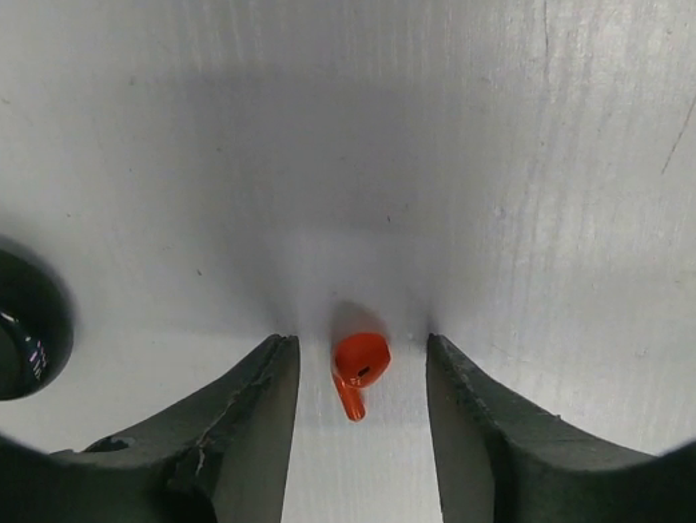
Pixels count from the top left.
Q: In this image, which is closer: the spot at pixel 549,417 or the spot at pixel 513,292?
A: the spot at pixel 549,417
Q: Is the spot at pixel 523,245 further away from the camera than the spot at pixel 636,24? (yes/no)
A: yes
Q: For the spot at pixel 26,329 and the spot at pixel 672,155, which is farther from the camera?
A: the spot at pixel 26,329
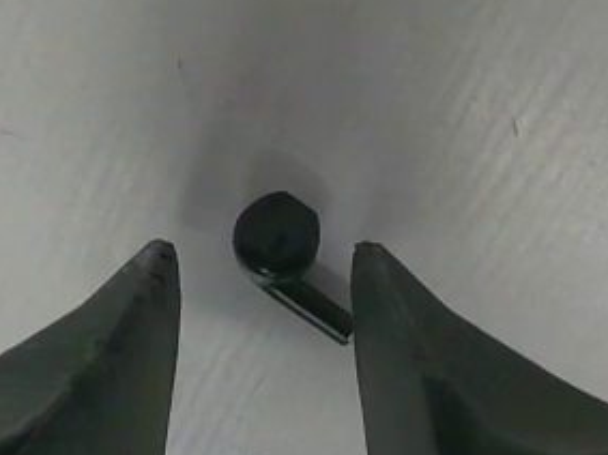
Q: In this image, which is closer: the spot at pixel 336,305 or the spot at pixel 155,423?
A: the spot at pixel 155,423
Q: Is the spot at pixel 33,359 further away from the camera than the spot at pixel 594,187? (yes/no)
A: no
